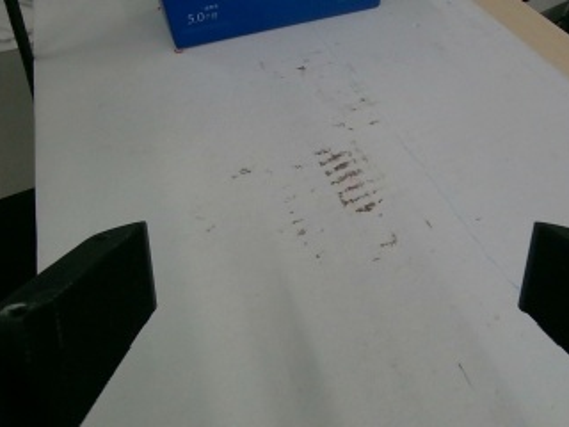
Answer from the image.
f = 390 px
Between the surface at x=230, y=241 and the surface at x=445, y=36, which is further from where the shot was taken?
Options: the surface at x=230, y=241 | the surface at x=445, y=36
the surface at x=445, y=36
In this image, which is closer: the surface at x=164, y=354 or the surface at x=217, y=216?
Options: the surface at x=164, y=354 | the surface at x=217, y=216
the surface at x=164, y=354
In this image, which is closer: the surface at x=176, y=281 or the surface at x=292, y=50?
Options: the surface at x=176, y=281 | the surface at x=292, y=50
the surface at x=176, y=281
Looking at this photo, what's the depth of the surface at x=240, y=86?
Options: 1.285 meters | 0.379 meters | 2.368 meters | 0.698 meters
0.379 meters
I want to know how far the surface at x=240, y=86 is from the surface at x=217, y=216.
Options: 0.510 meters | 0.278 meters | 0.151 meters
0.151 meters
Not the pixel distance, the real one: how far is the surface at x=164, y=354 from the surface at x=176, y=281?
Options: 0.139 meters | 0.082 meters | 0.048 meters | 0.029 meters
0.048 meters
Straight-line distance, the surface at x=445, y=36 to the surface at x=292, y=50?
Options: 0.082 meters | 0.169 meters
0.169 meters
